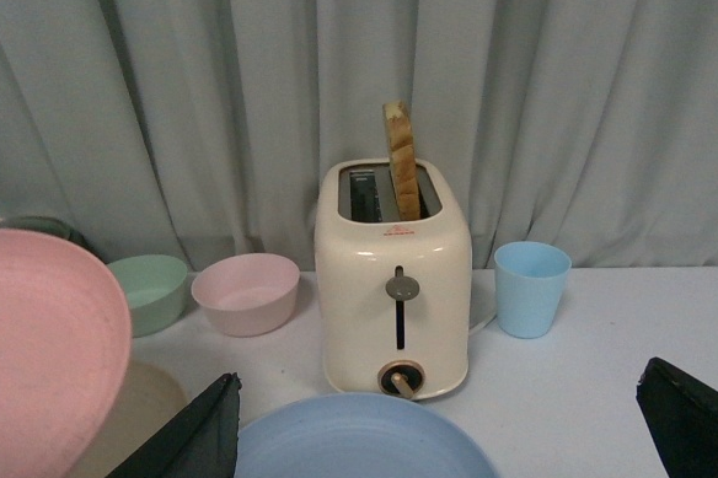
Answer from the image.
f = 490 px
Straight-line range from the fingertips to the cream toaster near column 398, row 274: 26.3 cm.
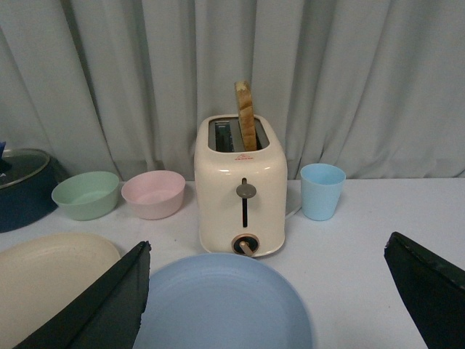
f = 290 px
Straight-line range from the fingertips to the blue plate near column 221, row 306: 29.9 cm.
